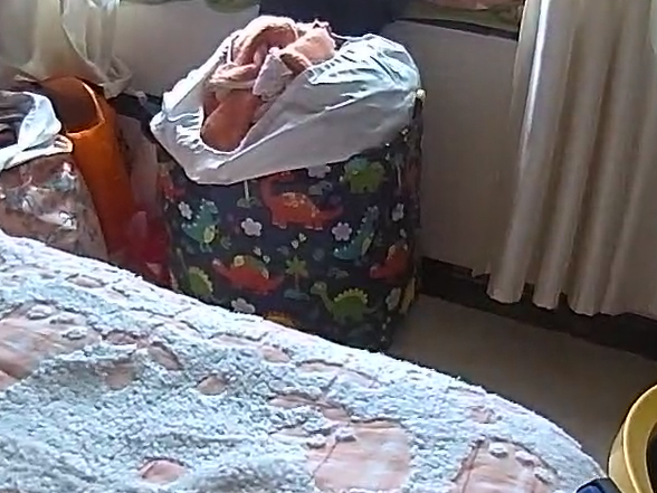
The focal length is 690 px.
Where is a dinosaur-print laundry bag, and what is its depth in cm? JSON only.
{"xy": [312, 247], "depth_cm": 124.0}
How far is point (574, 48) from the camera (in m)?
1.157
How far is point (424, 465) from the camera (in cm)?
35.5
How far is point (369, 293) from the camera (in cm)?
131.1
